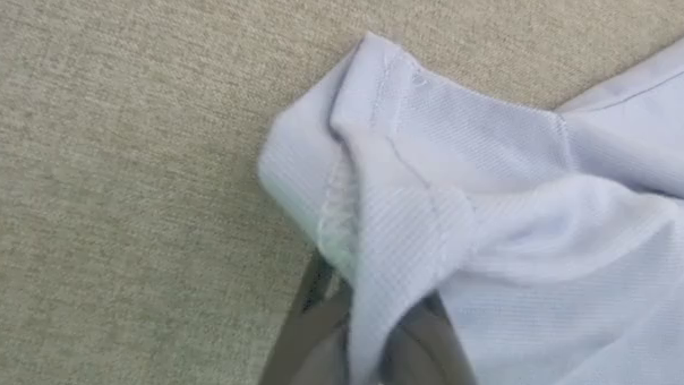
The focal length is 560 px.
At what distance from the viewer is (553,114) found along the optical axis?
18.0cm

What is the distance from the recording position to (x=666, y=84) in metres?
0.214

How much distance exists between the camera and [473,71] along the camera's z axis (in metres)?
0.182

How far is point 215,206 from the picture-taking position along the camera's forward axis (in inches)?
5.67

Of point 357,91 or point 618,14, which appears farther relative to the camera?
point 618,14

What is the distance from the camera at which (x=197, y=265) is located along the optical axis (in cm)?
14.0

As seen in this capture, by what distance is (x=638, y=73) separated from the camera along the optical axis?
0.209 metres

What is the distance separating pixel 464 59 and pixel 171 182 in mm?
102

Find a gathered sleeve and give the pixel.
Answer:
[372, 173]

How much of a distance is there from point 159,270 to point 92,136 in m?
0.037

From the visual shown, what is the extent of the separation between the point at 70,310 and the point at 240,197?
0.158 feet

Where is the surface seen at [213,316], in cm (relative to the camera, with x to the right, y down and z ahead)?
(-3.2, 3.1, 14.0)

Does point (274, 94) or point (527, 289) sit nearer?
point (527, 289)

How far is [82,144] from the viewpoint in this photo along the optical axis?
134 mm

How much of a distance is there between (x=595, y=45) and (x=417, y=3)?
0.251ft

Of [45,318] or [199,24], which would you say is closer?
[45,318]

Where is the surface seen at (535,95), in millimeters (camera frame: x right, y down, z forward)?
(66, -34, 190)

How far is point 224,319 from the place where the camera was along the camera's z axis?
5.57 inches
